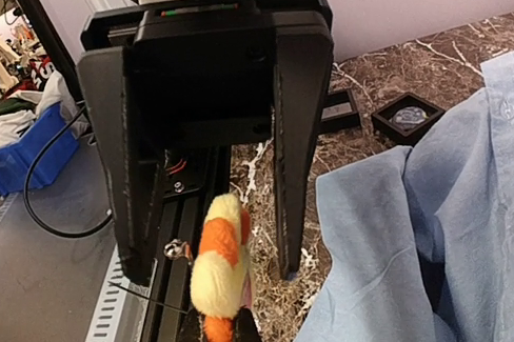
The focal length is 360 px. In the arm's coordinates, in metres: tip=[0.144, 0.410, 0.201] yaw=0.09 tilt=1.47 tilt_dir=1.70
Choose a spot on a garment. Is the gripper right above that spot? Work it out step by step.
Garment: at (471, 200)
Where the gripper would land: (220, 323)
Offset right in the picture: about 0.137 m
Offset up in the picture: about 0.088 m
Picture right, in the arm's axes = (cos(yaw), sin(yaw)) = (cos(0.09), sin(0.09)) = (0.996, 0.090)
Picture up, in the arm's axes = (-sin(yaw), cos(yaw)) = (-0.090, 0.996)
Move = offset right * picture right + offset up * picture up = 0.137 * (0.996, 0.090) + 0.088 * (-0.090, 0.996) = (0.129, 0.100) m
Goal = tip + move = (0.144, 0.410) + (0.129, 0.100) = (0.273, 0.510) m
Length of the move = sqrt(0.129^2 + 0.100^2) = 0.163 m
Lined up (within 0.02 m)? 0.163 >= 0.02, so no
